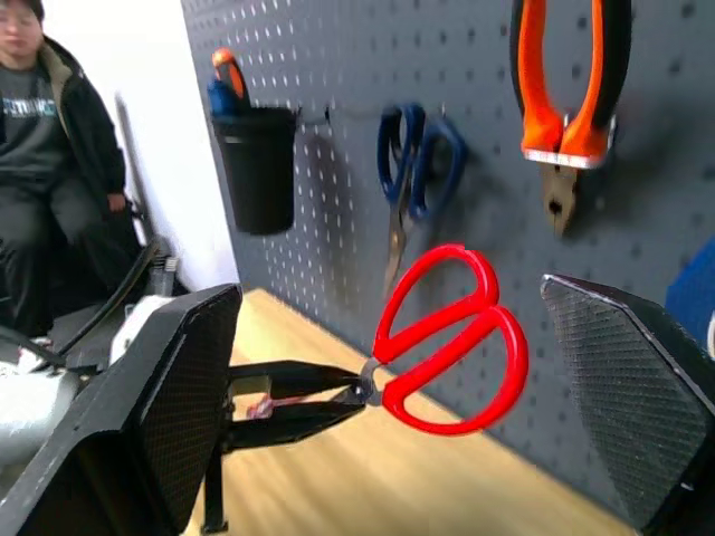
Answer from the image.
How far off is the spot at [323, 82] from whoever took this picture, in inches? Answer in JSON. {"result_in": 17}
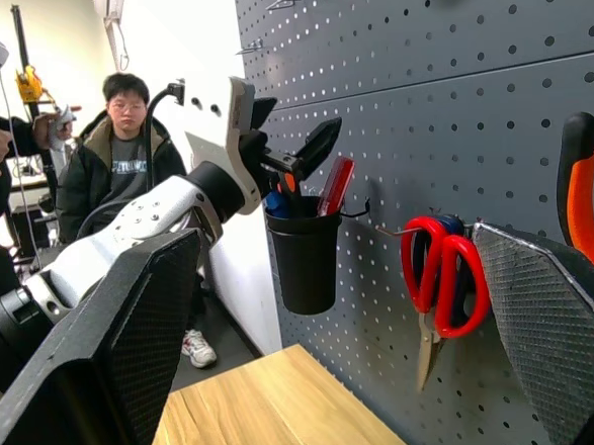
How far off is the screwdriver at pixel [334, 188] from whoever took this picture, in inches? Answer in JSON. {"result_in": 16}
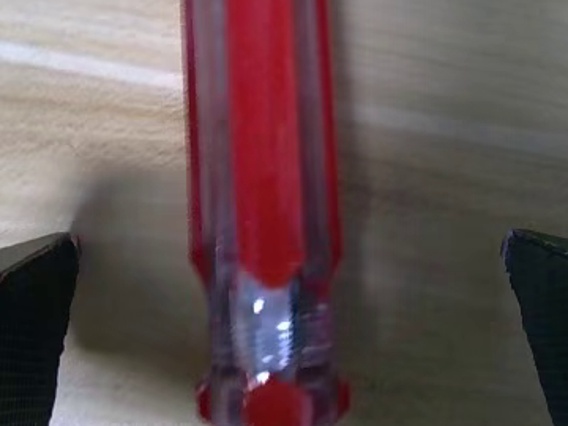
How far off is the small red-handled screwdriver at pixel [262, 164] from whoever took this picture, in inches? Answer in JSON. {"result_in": 4}
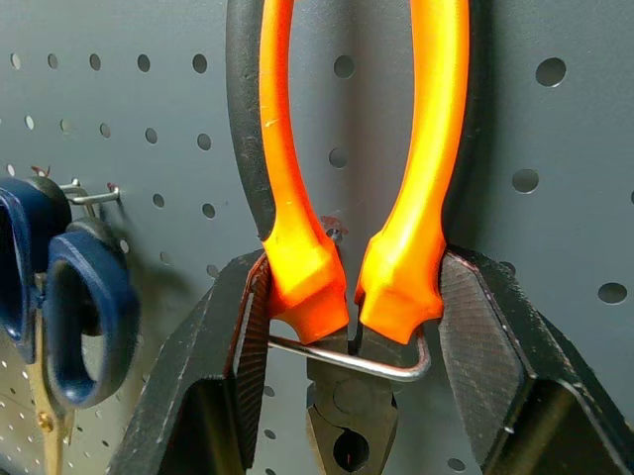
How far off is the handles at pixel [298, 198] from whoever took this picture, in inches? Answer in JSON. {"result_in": 3}
